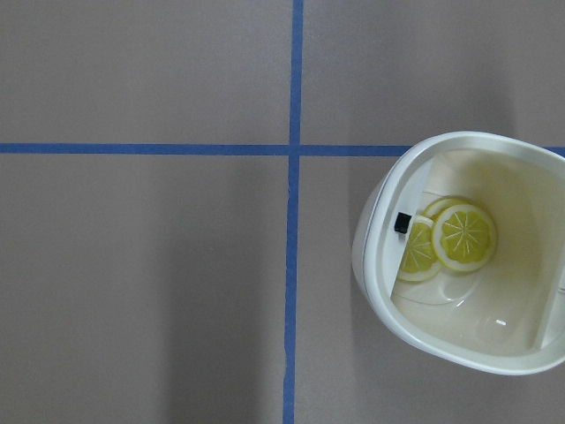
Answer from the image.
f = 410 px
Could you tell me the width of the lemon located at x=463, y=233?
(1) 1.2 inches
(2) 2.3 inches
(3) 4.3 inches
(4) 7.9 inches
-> 2
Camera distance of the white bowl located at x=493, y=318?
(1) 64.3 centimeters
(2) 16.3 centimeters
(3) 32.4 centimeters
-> 3
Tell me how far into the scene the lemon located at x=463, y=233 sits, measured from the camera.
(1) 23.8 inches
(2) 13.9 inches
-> 2
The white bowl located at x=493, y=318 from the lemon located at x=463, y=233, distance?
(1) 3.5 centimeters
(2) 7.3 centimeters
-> 2
